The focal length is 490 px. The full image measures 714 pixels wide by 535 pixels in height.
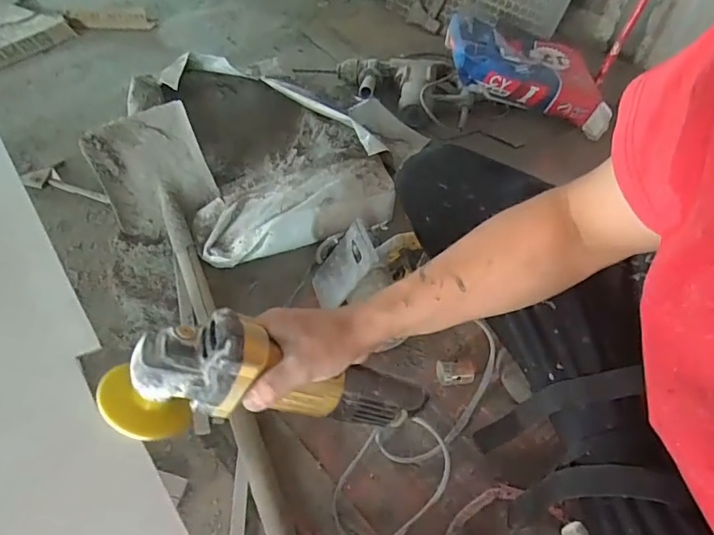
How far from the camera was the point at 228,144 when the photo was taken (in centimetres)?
122.1

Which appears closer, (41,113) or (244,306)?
(244,306)

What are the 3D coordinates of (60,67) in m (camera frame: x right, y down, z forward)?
(-0.886, -0.597, 1.455)

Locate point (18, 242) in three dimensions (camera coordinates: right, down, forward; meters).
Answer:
(-0.349, -0.026, 0.502)

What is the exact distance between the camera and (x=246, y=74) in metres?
1.31

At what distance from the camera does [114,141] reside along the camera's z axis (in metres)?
1.04

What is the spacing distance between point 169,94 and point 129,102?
98 millimetres

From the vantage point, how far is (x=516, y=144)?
1.27 meters

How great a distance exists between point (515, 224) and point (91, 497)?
41.0 cm

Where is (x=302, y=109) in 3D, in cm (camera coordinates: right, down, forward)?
(-13.7, -39.7, 122.9)

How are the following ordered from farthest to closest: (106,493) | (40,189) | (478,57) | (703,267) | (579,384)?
(478,57), (40,189), (579,384), (106,493), (703,267)

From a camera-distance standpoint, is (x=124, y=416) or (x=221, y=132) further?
(x=221, y=132)

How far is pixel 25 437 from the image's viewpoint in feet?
1.28

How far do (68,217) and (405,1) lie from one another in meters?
1.34

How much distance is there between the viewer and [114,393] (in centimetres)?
39.1

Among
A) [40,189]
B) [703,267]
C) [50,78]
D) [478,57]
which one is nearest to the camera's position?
[703,267]

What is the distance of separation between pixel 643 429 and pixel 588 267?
0.460 ft

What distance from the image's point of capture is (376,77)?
4.238 feet

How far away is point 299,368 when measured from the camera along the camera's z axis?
39.5 cm

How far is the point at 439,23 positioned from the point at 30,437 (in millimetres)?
1719

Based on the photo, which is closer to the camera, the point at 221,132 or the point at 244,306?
the point at 244,306

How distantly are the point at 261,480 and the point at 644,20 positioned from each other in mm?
1632

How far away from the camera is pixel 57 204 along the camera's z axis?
1.03 meters
